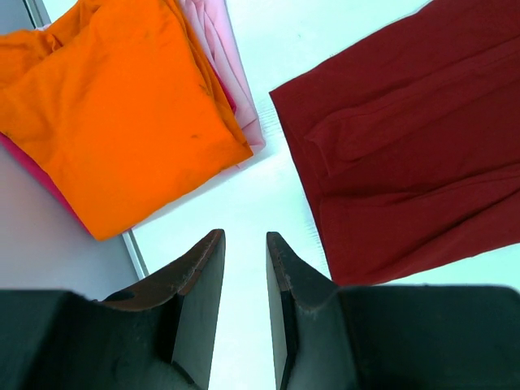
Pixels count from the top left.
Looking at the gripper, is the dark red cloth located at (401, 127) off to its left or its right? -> Right
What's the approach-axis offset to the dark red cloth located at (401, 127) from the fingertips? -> 15.1 cm
